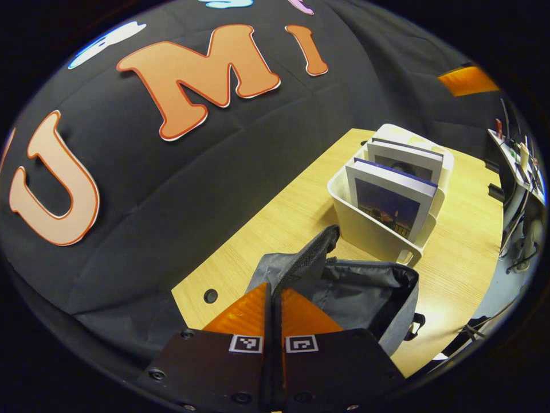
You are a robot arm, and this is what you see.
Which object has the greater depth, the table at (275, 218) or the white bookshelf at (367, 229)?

Probably the table.

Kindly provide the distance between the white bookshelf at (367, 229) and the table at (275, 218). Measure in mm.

It comes to 331 millimeters.

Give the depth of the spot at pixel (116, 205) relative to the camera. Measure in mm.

I'd estimate 298 millimeters.

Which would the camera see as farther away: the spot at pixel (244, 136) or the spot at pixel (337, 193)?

Farther: the spot at pixel (244, 136)

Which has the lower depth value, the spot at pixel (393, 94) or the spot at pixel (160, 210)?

It looks like the spot at pixel (160, 210) is nearer.

